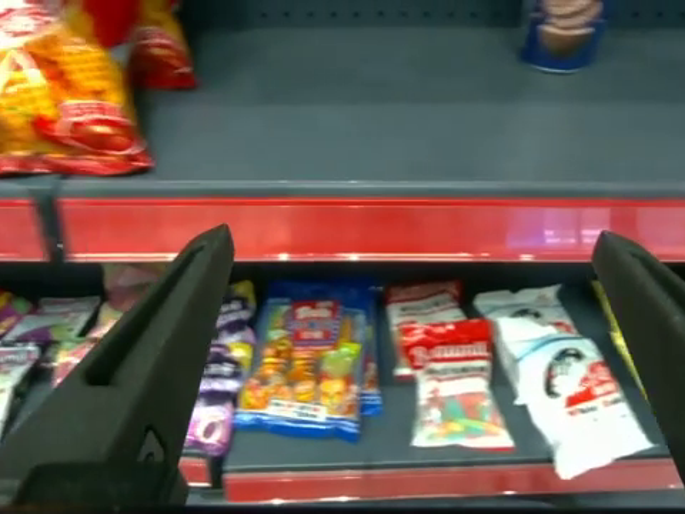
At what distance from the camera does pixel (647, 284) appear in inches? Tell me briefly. From the lens, pixel (647, 284) is about 3.8 in away.
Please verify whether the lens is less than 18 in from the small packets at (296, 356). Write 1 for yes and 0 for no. 0
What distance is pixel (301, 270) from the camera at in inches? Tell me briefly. Pixel (301, 270) appears at a camera distance of 28.8 in.
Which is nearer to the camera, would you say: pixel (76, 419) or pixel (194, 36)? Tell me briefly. Pixel (76, 419) and pixel (194, 36) differ in depth, and the closer of them is pixel (76, 419).
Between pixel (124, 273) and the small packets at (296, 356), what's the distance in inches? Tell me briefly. Between pixel (124, 273) and the small packets at (296, 356), the distance is 12.3 in.
